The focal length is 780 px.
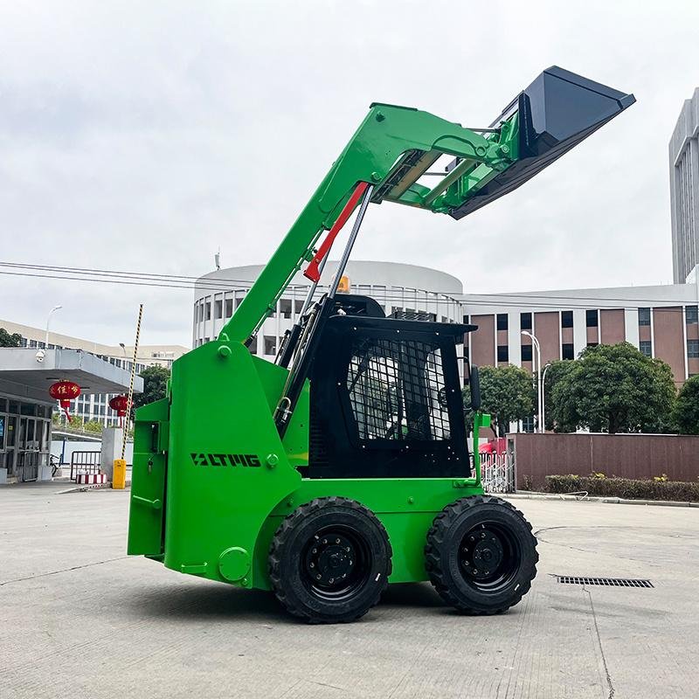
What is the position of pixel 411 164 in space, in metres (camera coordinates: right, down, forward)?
(0.62, -1.85, 7.83)

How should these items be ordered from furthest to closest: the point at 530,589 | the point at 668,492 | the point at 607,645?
the point at 668,492 > the point at 530,589 > the point at 607,645

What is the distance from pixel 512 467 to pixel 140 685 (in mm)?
27343

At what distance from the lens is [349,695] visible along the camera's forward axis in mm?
4516

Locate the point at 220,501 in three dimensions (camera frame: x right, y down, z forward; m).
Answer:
(-1.05, 1.24, 6.40)

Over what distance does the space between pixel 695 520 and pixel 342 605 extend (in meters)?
15.7

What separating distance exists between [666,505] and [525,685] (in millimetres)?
23013

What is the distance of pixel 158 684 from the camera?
464cm

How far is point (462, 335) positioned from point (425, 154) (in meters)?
1.82

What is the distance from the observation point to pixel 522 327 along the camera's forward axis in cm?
7344

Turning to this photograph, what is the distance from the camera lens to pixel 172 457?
6453 millimetres

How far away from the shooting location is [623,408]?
141 feet

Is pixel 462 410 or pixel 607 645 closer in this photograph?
pixel 607 645

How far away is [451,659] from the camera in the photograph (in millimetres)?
5355

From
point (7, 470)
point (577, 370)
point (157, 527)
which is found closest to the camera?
point (157, 527)

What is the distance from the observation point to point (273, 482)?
21.5ft

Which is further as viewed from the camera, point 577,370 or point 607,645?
point 577,370

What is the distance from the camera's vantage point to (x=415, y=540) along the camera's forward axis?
22.9 ft

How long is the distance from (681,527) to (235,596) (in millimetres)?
12844

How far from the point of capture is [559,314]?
236 feet

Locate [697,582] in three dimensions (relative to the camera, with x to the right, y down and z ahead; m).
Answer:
(4.19, 2.80, 9.41)

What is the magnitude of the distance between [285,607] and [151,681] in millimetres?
1781

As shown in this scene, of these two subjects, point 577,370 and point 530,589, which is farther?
point 577,370
